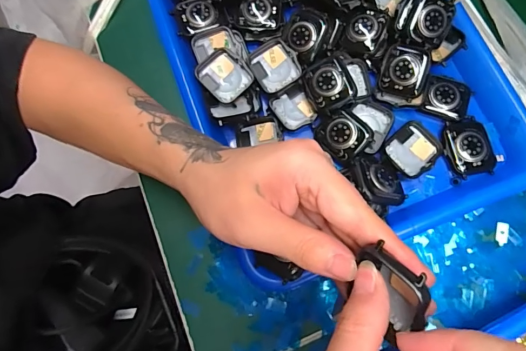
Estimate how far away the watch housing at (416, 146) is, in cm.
30.8
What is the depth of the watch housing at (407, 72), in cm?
31.5
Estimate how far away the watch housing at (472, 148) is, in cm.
30.7
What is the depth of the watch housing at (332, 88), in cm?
30.7
